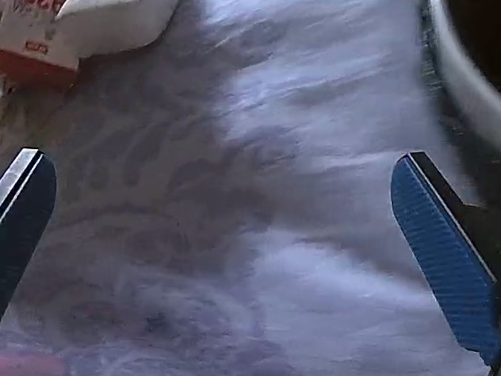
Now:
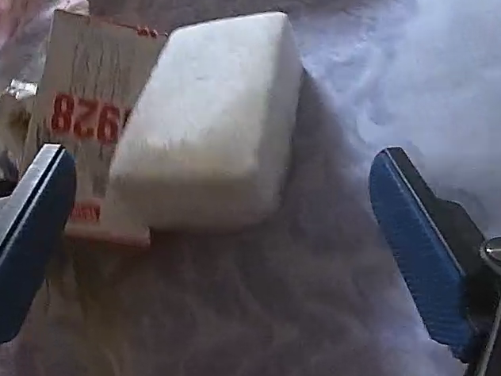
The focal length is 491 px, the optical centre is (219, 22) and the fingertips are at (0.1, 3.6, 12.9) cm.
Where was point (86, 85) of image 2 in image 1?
out of view
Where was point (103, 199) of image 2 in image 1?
[50, 41]
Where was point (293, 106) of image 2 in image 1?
out of view
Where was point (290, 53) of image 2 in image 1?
out of view
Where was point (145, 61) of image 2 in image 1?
out of view
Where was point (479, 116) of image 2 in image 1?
out of view
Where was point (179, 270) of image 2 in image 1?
[96, 95]
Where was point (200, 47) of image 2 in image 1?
out of view
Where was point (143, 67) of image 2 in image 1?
out of view
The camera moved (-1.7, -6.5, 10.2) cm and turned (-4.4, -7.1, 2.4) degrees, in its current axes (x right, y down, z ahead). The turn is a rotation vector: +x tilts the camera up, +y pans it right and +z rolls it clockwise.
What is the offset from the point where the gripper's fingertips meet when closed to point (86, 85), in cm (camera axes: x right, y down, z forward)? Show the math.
In image 1: out of view, so can't triangulate
Estimated depth ~ 17.3 cm
Right of the camera = (x - centre x) * depth / focal length = (86 - 219) * 17.3 / 491 = -4.7 cm
Down from the camera = (y - centre y) * depth / focal length = (85 - 22) * 17.3 / 491 = 2.2 cm
From the fingertips = (right, down, depth) - fingertips = (-4.7, 2.2, 17.3) - (0.1, 3.6, 12.9) = (-4.8, -1.4, 4.4) cm
If I closed now, would that point be between the fingertips? no
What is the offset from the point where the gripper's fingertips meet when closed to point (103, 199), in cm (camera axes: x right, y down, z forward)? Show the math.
In image 1: (50, 41)
Lens distortion: noticeable, but triangulation still works here
Corrected for the turn = (50, 41) rotated by (4.4, 7.1, -2.4) degrees = (116, 9)
Shift in y = 9 - 199 = -190 px
Pixels from centre = 9 - 22 = -13 px
Depth = (focal length * move down - pixels from centre * move ahead) / shift = (491 * (-6.5) - (-13) * 10.2) / (-190) = (-3191.5 - (-132.6)) / (-190) = -3058.9 / (-190) = 16.1 cm
Right of the camera ~ -4.1 cm
Down from the camera ~ 6.2 cm
From the fingertips = (right, down, depth) - fingertips = (-4.1, 6.2, 16.1) - (0.1, 3.6, 12.9) = (-4.2, 2.6, 3.2) cm
If I closed now, would that point be between the fingertips? no
